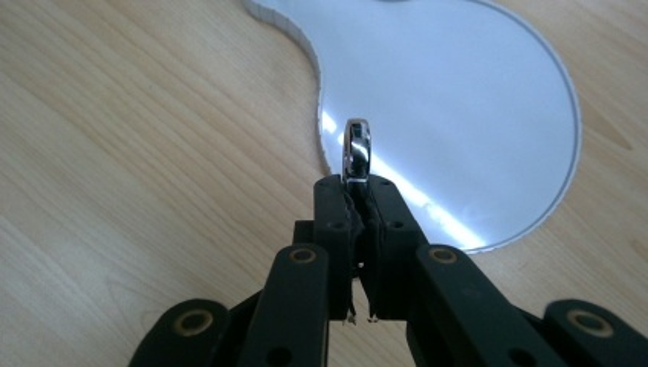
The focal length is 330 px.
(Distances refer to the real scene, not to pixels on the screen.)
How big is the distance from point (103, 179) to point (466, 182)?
223 millimetres

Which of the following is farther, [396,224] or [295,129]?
[295,129]

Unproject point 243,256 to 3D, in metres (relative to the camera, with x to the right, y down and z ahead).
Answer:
(-0.048, 0.044, 0.202)

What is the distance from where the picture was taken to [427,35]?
0.708 feet

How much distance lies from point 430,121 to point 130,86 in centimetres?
19.1

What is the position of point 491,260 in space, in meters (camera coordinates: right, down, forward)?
(0.107, 0.050, 0.212)

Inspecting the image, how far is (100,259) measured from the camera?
0.197 m

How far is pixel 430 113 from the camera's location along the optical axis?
0.209m

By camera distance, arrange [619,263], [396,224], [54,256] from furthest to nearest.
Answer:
[619,263] → [54,256] → [396,224]

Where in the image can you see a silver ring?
(356,150)

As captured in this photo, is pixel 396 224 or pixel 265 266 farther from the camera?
pixel 265 266

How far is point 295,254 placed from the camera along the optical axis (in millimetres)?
74

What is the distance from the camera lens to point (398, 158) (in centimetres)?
20.3

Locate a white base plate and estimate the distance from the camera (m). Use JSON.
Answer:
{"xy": [459, 98], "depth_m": 0.212}

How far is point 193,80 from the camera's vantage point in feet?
0.698

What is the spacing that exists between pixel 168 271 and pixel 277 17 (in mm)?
172

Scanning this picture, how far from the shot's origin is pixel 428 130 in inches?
8.17

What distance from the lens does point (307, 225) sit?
0.305ft

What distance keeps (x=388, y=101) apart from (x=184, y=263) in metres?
0.160
